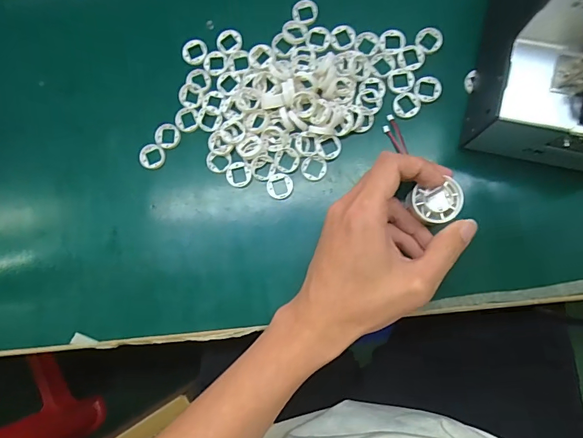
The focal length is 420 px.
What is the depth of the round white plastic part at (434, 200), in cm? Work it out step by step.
Edges: (405, 200), (464, 200)
Physical span: about 4.5 cm
Span in the image = 464 - 405 = 59 px
Distance = focal length * physical span / span in the image = 420 * 4.5 / 59 = 32.0 cm
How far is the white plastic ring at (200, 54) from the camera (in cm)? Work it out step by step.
Edges: (194, 39), (194, 65)
Physical span: about 2.4 cm
Span in the image = 65 - 39 = 26 px
Distance = focal length * physical span / span in the image = 420 * 2.4 / 26 = 38.8 cm
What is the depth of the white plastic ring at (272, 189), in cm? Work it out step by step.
Edges: (266, 186), (293, 186)
Physical span: about 2.3 cm
Span in the image = 293 - 266 = 27 px
Distance = focal length * physical span / span in the image = 420 * 2.3 / 27 = 35.8 cm
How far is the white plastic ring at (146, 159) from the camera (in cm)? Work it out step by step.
Edges: (138, 156), (165, 156)
Physical span: about 2.4 cm
Span in the image = 165 - 138 = 27 px
Distance = focal length * physical span / span in the image = 420 * 2.4 / 27 = 37.3 cm
